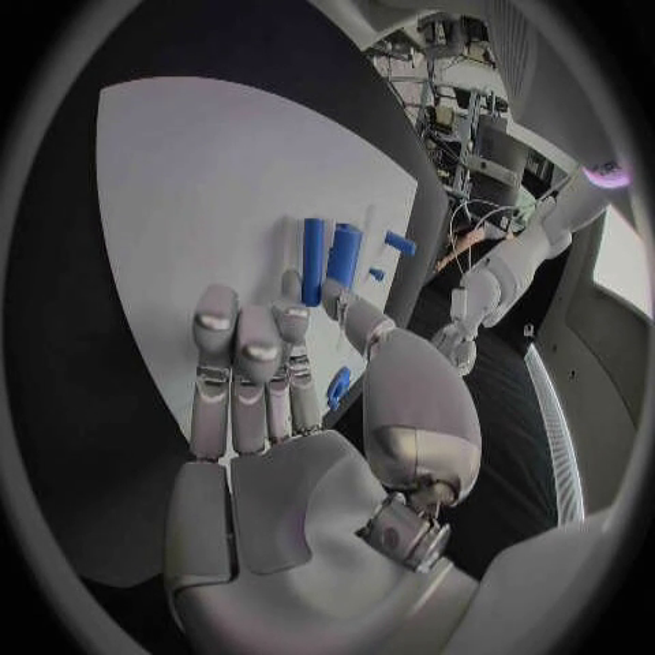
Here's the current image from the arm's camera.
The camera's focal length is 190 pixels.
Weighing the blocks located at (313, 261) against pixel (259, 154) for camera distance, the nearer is pixel (259, 154).
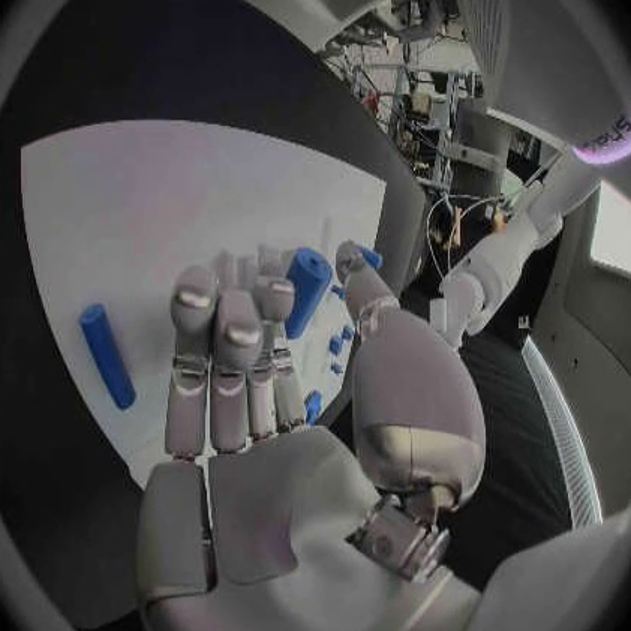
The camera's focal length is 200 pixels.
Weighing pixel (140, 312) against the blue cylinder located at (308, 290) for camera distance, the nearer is pixel (140, 312).
